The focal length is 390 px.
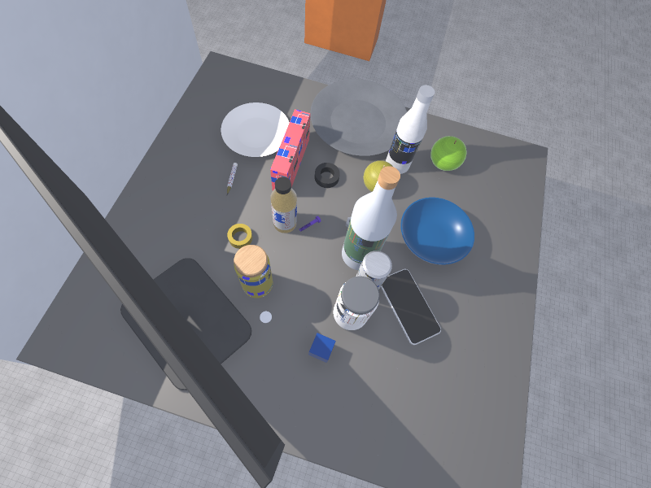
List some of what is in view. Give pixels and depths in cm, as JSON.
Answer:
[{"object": "bottle", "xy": [410, 131], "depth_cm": 79.6}, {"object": "monitor", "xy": [182, 292], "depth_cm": 76.4}, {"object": "bowl", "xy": [437, 231], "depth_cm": 86.7}]

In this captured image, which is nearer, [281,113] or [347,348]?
[347,348]

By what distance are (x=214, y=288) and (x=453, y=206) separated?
54.3 centimetres

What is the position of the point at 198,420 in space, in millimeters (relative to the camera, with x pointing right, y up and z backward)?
(-226, -312, -683)

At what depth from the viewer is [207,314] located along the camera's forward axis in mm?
750

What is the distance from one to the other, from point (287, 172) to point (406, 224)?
11.14 inches

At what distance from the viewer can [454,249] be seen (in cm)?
84.5

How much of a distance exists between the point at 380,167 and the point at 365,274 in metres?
0.278

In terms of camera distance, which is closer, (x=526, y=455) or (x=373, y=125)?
(x=373, y=125)

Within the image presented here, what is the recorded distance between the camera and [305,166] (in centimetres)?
91.8

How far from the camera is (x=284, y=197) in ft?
2.377

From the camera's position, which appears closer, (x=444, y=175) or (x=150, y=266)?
(x=150, y=266)

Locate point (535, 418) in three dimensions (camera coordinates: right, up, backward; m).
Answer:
(0.734, -0.609, -1.346)

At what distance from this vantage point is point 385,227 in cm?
64.7

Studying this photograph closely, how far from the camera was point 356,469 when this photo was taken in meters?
0.669

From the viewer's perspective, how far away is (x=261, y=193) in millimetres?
880

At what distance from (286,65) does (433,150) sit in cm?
132.1

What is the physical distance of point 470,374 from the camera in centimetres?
74.8
